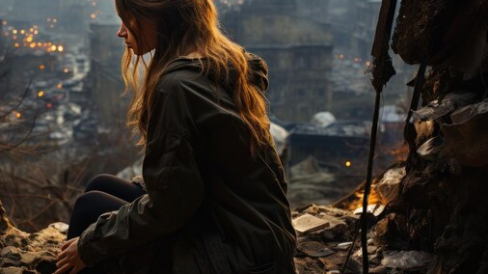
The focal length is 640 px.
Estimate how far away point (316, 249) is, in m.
3.322
